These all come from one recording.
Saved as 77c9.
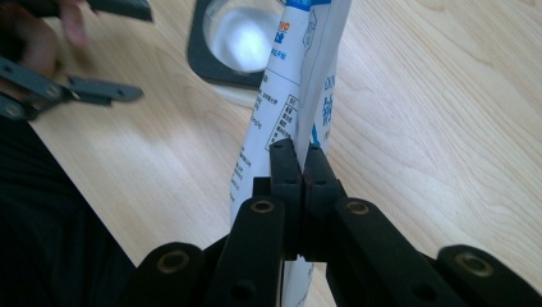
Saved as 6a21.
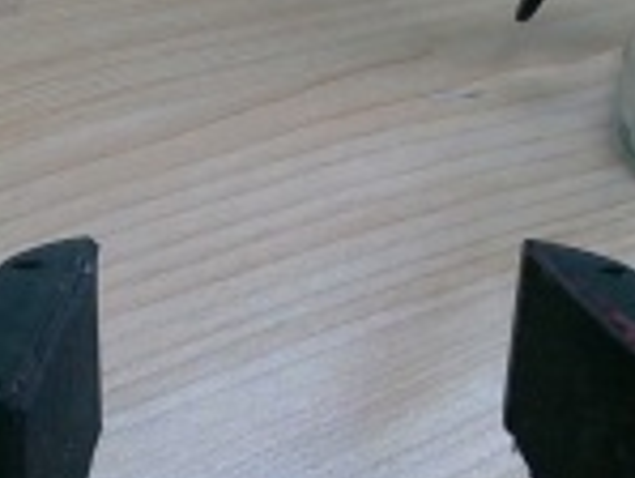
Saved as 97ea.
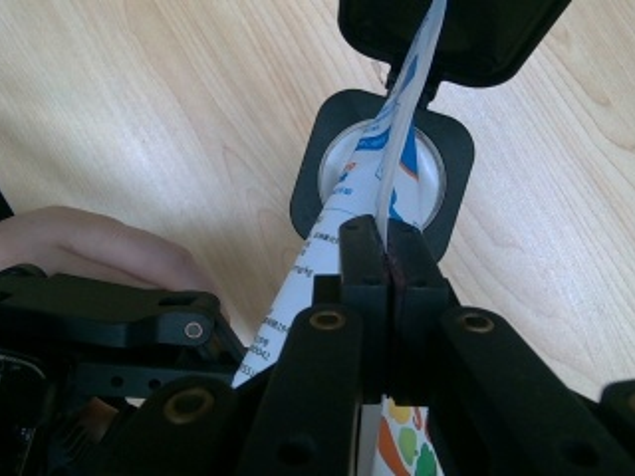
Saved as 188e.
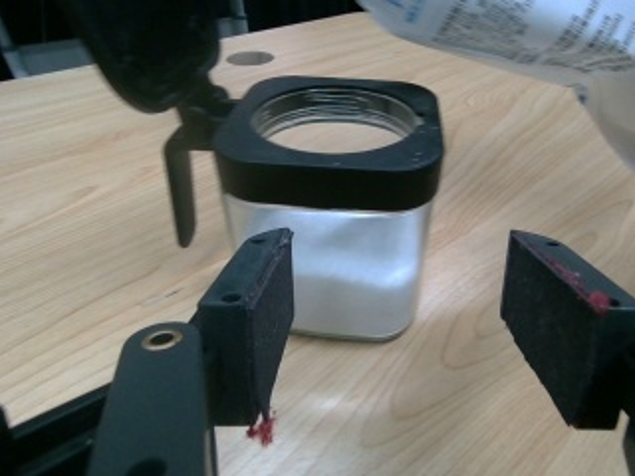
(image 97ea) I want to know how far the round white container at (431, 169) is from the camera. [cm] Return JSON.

{"value_cm": 19.5}

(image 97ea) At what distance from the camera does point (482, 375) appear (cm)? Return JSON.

{"value_cm": 5.9}

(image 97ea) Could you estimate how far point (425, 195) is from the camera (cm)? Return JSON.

{"value_cm": 19.6}

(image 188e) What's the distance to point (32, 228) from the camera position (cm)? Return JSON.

{"value_cm": 24.3}

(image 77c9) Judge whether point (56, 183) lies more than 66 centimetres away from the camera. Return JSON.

{"value": false}

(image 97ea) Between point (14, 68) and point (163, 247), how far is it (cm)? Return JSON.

{"value_cm": 21.3}

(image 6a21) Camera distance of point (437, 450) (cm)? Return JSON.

{"value_cm": 16.6}

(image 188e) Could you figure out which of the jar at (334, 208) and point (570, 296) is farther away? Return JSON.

{"value": "jar at (334, 208)"}

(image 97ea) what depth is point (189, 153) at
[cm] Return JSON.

{"value_cm": 28.0}

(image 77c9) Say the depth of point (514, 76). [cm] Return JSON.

{"value_cm": 24.2}

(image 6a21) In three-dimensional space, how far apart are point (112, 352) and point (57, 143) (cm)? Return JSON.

{"value_cm": 6.1}

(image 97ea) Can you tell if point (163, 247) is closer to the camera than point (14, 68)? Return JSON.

{"value": true}

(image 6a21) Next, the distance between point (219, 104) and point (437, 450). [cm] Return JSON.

{"value_cm": 10.4}

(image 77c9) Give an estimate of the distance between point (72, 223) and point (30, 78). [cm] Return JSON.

{"value_cm": 20.2}

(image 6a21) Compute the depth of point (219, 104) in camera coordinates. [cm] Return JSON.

{"value_cm": 22.7}

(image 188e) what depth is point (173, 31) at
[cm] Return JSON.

{"value_cm": 13.1}

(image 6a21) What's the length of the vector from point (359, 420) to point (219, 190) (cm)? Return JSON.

{"value_cm": 6.4}

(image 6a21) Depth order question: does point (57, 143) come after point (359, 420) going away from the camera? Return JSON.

{"value": true}

